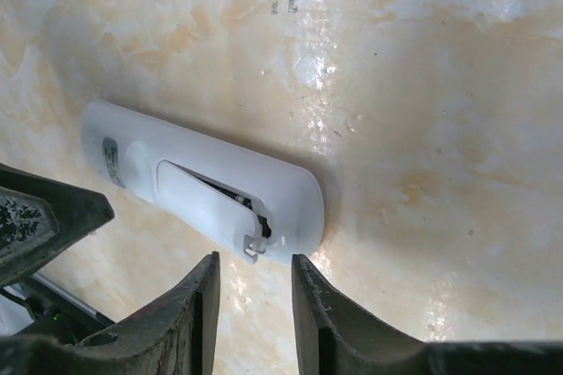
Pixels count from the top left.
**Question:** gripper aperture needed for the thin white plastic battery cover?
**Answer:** It measures about 3.9 centimetres.

